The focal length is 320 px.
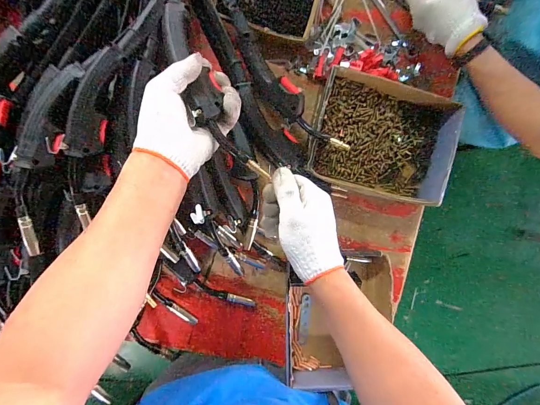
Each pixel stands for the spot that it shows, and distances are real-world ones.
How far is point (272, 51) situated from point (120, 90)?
0.859 feet

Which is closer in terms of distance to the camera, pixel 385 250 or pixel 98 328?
pixel 98 328

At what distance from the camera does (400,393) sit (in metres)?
0.324

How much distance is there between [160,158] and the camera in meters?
0.347

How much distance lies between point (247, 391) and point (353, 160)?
0.422 metres

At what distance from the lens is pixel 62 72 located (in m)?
0.461

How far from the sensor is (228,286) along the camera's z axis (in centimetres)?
60.1

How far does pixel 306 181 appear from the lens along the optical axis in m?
0.395

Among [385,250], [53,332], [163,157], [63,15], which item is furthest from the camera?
[385,250]

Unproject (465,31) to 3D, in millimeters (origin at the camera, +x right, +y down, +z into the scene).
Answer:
(302, -263, 485)

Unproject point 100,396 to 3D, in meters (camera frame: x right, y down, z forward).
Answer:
(-0.301, 0.346, 0.574)

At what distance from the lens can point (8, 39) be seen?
0.444 metres

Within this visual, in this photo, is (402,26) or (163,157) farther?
(402,26)

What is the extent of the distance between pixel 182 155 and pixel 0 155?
28.2 cm

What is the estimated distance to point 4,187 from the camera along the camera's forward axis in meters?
0.480

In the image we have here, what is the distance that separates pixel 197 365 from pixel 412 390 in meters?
0.426

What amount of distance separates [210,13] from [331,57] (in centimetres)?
21.9

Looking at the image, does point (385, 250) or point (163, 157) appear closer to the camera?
point (163, 157)

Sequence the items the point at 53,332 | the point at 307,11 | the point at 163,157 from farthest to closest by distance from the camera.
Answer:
the point at 307,11
the point at 163,157
the point at 53,332

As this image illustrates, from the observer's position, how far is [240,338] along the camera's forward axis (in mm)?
617

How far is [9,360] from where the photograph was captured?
0.266 metres

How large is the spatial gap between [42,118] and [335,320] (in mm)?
464

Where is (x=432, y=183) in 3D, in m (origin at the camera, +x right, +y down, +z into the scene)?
(0.299, -0.035, 0.578)
